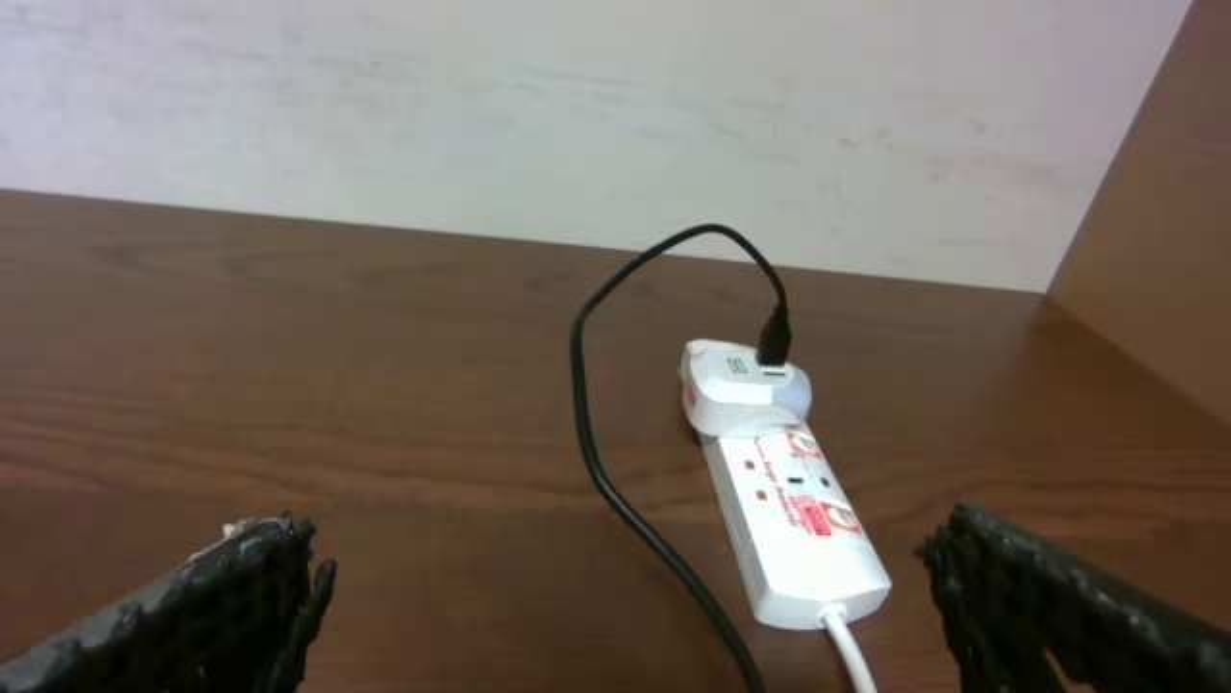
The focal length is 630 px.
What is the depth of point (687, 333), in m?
0.49
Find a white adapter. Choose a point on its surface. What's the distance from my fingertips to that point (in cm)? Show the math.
Where the fingertips would meet: pixel (608, 573), depth ≈ 9.5 cm
White adapter: pixel (814, 574), depth ≈ 27.1 cm
Forward = object depth − fingertip depth = 27.1 − 9.5 = 17.6 cm
Right of the fingertips ≈ 8.9 cm
Down from the fingertips ≈ 6.6 cm
Distance = √(forward² + right² + down²) = √(17.6² + 8.9² + 6.6²) = 20.8 cm
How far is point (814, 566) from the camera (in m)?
0.27
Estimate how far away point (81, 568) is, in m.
0.26
